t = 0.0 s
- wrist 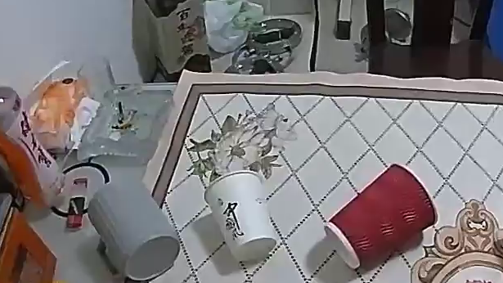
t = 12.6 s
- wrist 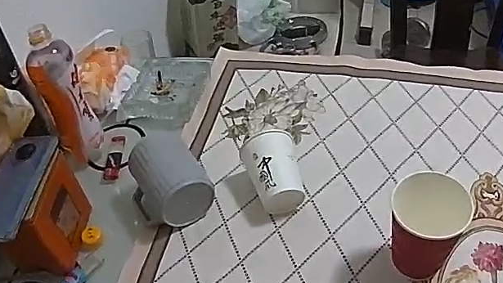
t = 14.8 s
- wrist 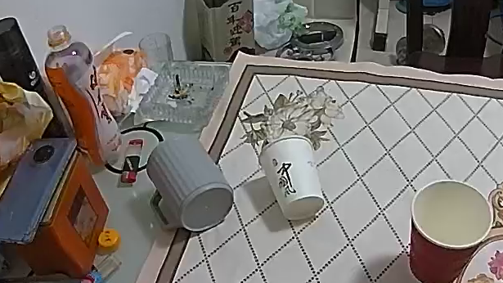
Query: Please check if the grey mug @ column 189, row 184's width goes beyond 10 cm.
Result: No.
